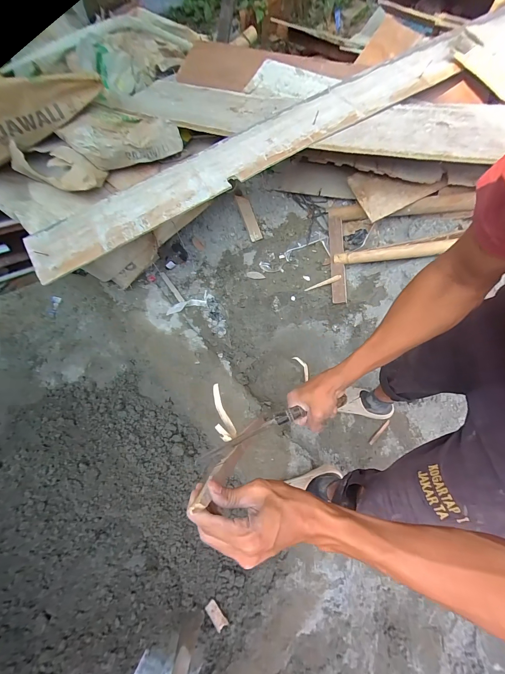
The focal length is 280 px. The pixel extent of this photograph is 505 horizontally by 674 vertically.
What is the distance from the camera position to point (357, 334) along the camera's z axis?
1.219m

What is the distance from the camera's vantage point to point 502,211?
0.266 metres

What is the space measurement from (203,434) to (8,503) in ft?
2.069

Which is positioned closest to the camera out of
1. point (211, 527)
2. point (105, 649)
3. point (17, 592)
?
point (211, 527)

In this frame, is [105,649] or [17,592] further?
[17,592]

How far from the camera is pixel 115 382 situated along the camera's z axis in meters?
1.137

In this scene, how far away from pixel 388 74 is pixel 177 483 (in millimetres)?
1673

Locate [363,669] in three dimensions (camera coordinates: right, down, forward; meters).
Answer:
(0.342, 1.026, 0.867)

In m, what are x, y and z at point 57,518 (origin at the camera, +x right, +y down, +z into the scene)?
(-0.621, 0.576, 0.883)

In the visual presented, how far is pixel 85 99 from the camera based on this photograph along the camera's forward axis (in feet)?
3.284

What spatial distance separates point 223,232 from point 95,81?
0.684m

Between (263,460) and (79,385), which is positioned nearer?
(263,460)

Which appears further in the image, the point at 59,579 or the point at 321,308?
the point at 321,308

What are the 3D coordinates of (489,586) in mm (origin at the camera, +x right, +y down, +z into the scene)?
(207, 218, 247)

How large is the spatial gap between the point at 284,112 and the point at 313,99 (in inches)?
5.81

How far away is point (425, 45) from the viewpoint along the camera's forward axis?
109.8cm

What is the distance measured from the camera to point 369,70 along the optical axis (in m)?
1.053

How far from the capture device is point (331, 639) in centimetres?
89.4

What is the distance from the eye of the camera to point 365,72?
1052 mm

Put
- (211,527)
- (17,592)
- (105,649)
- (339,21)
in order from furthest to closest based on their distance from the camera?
(339,21), (17,592), (105,649), (211,527)

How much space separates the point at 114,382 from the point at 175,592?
29.06 inches

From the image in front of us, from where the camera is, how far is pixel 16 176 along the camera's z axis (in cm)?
95.9

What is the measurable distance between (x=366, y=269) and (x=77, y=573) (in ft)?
5.070
